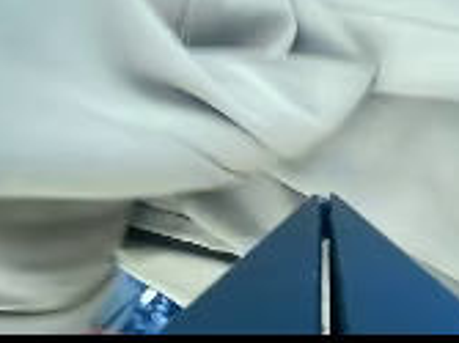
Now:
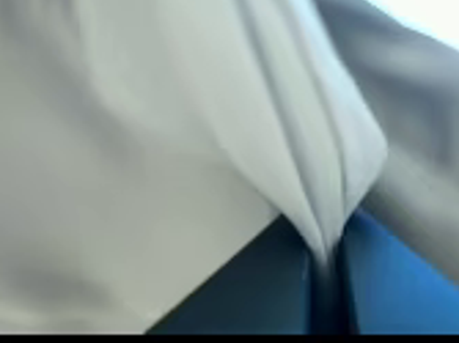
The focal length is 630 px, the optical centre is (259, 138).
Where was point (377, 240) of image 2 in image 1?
on the gripper
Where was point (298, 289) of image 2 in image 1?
on the gripper
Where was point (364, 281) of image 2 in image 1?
on the gripper
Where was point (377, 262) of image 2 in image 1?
on the gripper
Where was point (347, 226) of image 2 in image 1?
on the gripper
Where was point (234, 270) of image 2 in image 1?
on the gripper
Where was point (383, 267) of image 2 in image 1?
on the gripper
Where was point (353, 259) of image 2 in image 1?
on the gripper
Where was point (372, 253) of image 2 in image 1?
on the gripper
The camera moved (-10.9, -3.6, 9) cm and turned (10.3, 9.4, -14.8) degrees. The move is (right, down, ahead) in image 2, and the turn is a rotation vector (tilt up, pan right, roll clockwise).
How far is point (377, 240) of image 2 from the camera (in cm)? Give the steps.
In image 1: it moves with the camera, so can't triangulate
Depth by eye ~ 13.5 cm
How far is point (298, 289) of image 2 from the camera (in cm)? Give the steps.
In image 1: it moves with the camera, so can't triangulate
Depth by eye ~ 11.4 cm
